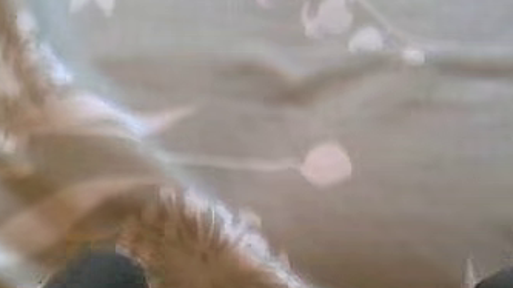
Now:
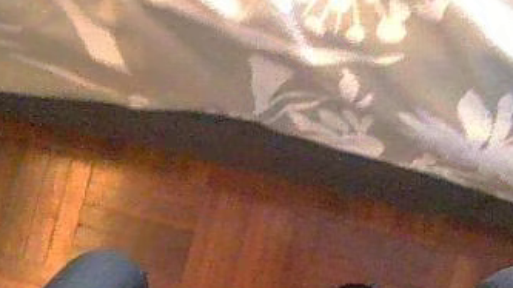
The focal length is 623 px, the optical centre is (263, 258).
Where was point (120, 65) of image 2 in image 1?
out of view
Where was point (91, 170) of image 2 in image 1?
out of view
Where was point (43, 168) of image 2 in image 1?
out of view
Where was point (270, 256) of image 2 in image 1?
out of view
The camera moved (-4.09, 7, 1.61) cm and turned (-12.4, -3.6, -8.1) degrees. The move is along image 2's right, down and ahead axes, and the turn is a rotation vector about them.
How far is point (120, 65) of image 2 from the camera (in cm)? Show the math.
Same point in image 1: out of view, so can't triangulate
Estimated depth ≈ 33.3 cm
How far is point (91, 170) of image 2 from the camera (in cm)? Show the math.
Same point in image 1: out of view, so can't triangulate
Estimated depth ≈ 67.6 cm
